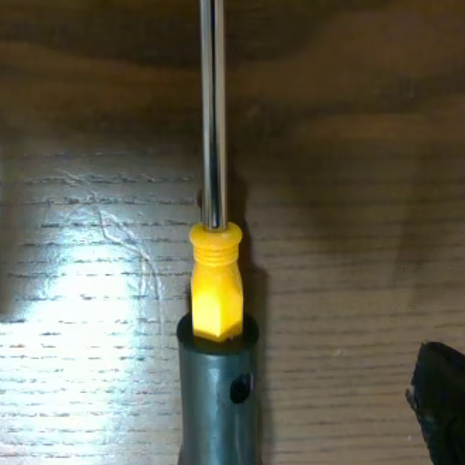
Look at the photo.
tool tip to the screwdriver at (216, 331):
12 mm.
